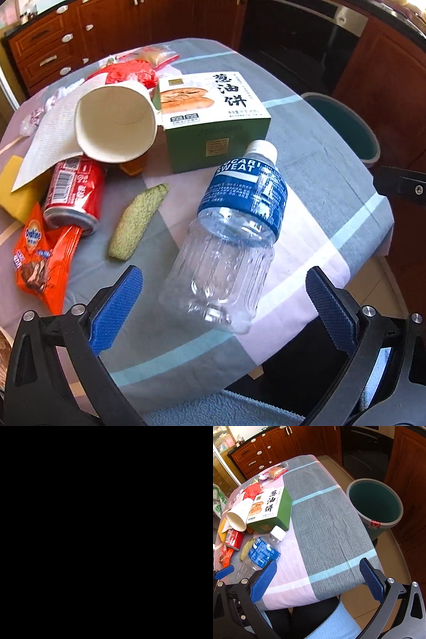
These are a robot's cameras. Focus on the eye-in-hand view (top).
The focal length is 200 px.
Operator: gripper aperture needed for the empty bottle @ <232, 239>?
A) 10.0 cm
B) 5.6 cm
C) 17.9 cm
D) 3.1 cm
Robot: B
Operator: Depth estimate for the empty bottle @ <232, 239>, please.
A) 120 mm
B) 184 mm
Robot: A
